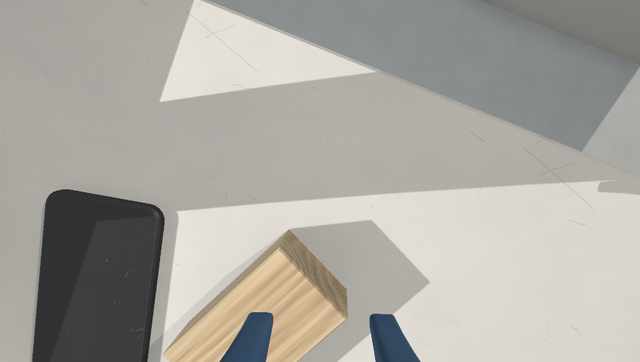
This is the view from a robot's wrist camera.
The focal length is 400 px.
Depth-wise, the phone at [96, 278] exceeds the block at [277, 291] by 38mm.
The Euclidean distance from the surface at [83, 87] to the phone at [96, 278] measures 114mm.
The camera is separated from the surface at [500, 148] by 225mm.
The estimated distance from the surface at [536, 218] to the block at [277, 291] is 153mm.
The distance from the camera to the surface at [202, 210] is 237mm.
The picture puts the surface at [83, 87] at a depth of 232mm.
